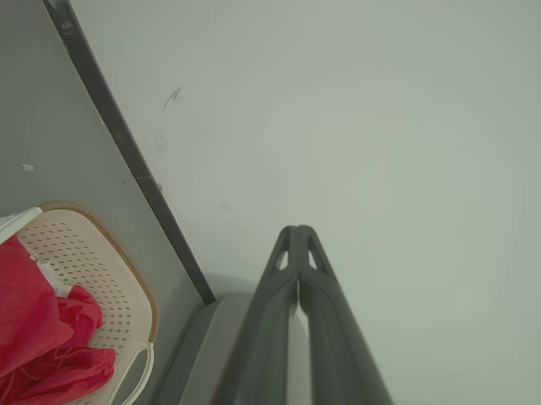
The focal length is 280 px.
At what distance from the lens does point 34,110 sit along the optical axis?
46.6cm

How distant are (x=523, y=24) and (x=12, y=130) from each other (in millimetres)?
733

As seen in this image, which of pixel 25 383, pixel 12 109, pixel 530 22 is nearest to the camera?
pixel 530 22

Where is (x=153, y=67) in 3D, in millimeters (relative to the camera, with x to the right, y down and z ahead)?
(-206, -239, 501)

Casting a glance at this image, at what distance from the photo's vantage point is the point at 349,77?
39.8cm

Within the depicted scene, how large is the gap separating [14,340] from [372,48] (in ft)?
1.885

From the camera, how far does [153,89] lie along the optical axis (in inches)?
20.28

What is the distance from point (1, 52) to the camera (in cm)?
43.7

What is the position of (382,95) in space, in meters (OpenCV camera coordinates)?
(0.168, -0.162, 0.395)

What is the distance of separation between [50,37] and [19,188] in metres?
0.282

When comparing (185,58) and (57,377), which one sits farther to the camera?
(185,58)

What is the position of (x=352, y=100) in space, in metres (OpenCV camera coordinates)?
(0.127, -0.157, 0.412)

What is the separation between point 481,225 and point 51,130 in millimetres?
753

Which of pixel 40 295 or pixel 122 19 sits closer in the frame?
pixel 40 295

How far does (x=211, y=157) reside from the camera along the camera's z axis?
53.6 centimetres

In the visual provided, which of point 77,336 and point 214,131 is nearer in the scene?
point 77,336

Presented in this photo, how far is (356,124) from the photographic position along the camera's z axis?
1.399ft

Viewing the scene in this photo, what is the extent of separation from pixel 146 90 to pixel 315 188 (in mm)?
358

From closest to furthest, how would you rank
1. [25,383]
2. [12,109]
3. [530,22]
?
1. [530,22]
2. [25,383]
3. [12,109]

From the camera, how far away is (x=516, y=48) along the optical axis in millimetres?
316

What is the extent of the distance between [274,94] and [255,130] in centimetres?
7.2

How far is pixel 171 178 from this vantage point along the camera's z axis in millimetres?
583

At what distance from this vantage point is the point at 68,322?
1.302 feet
